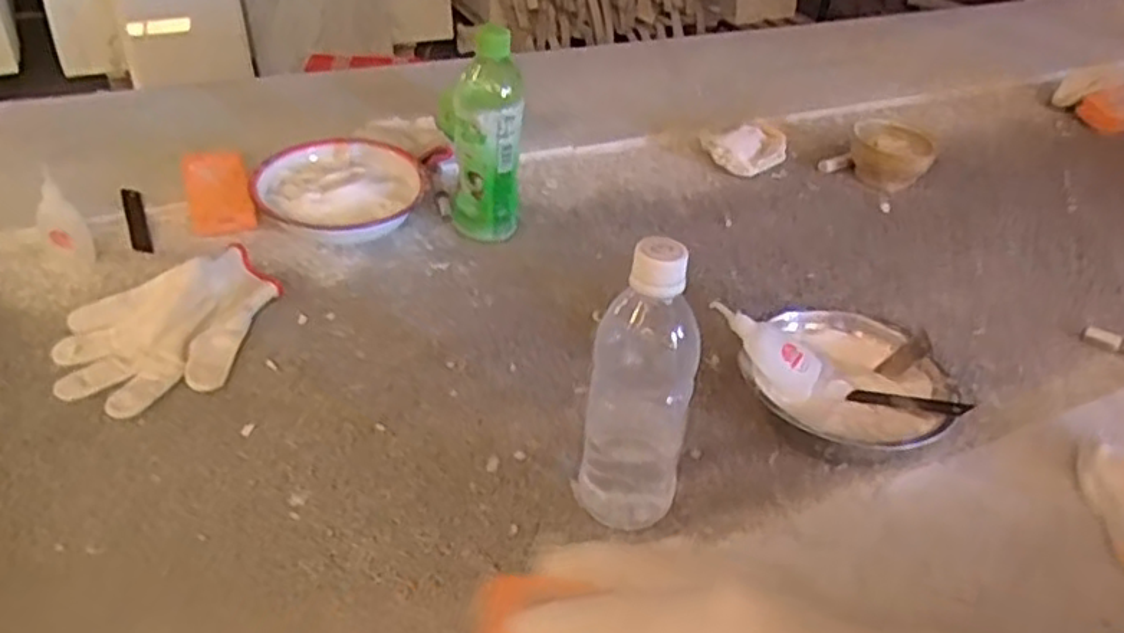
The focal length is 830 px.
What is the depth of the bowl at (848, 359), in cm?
66.0
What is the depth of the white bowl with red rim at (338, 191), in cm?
83.4
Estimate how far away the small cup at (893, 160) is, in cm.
100.3
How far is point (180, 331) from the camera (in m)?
0.647
